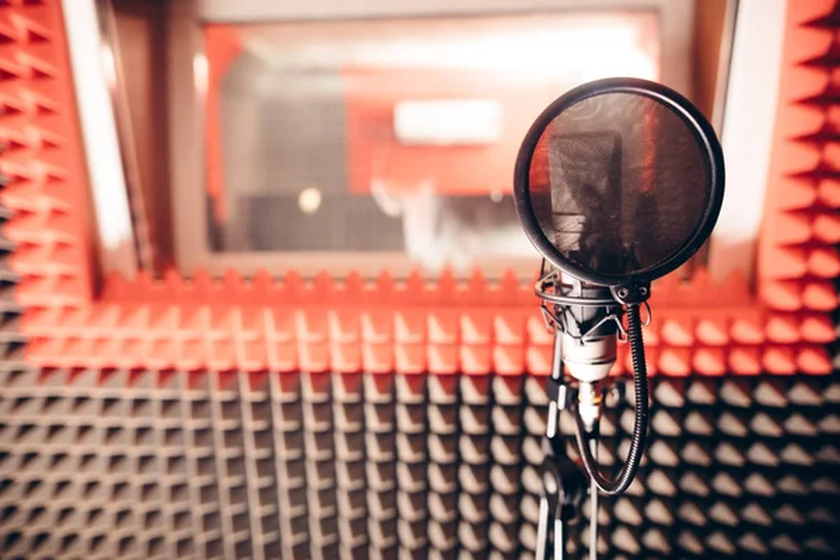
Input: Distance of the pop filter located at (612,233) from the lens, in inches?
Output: 17.0
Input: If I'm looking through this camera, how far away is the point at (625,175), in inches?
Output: 16.8
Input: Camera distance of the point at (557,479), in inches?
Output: 20.3
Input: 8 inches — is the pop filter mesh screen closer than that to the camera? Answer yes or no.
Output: No.
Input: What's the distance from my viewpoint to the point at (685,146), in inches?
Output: 16.6
